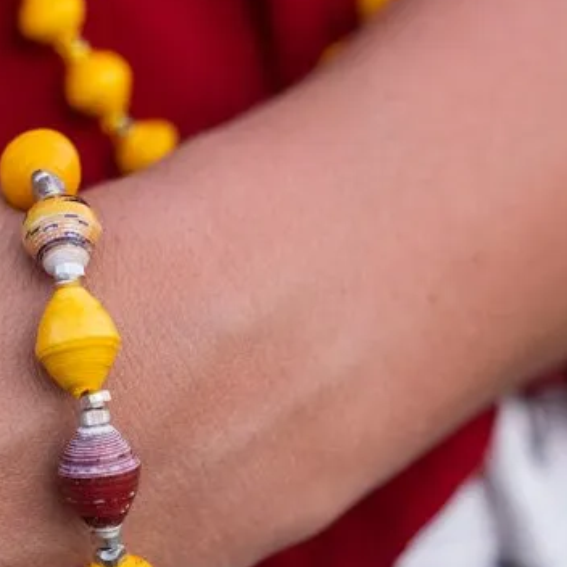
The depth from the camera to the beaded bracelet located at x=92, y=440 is 11.3 inches.
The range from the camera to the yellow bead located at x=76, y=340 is 11.2 inches.
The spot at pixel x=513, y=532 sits 14.7 inches from the camera.
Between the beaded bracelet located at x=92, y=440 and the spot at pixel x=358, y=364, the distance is 1.8 inches.
